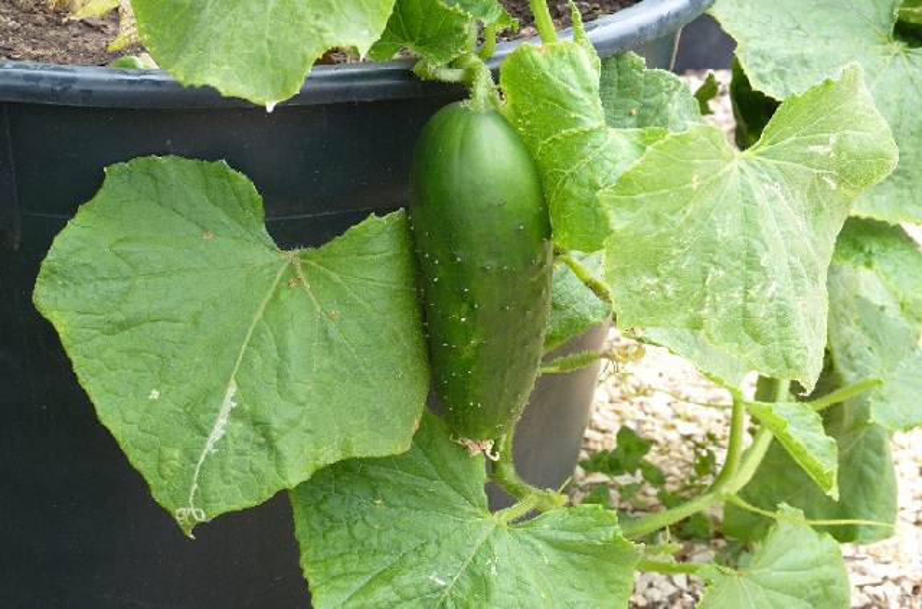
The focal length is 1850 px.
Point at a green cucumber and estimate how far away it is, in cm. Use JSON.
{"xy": [481, 267], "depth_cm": 75.8}
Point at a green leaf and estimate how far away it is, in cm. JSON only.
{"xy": [234, 336], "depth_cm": 76.1}
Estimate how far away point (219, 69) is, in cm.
70.1
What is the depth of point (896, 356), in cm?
99.9
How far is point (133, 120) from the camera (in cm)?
76.6
